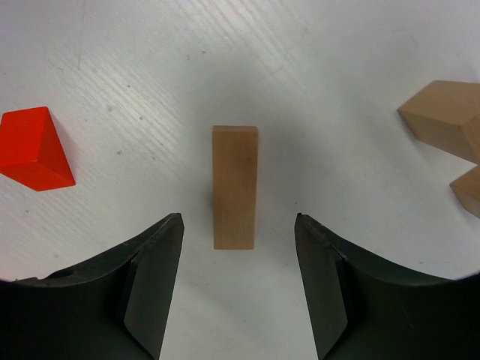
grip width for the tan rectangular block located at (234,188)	0.025 m
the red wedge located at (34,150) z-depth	0.151 m
